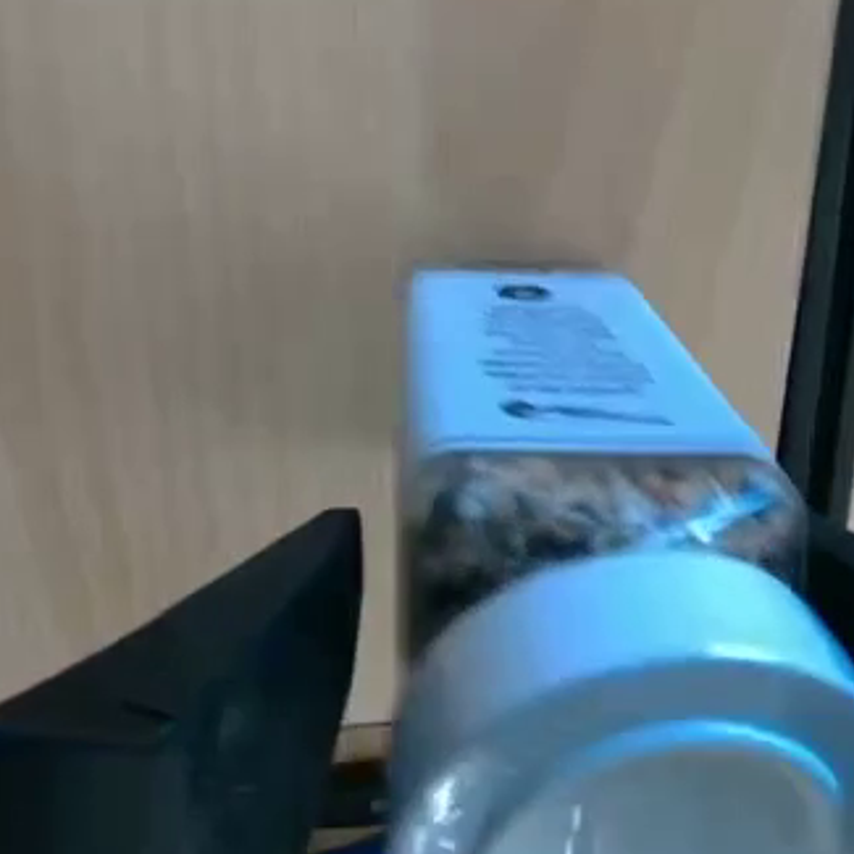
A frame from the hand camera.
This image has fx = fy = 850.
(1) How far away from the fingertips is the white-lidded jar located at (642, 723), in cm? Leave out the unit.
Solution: 4.7
